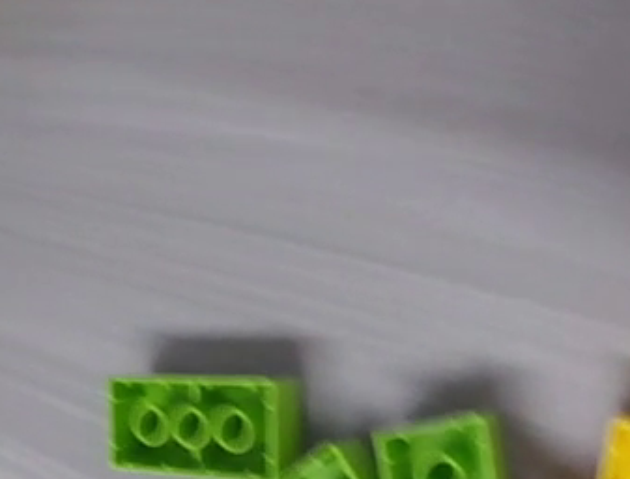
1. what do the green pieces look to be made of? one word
plastic
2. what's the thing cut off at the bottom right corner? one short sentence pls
It's part of a yellow object, possibly a toy brick, mostly out of frame.
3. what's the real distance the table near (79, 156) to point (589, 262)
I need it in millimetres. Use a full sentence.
In the real scene, the table near (79, 156) and point (589, 262) are separated by 195 millimeters, point to point.
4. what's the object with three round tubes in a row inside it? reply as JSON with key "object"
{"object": "toy building brick"}
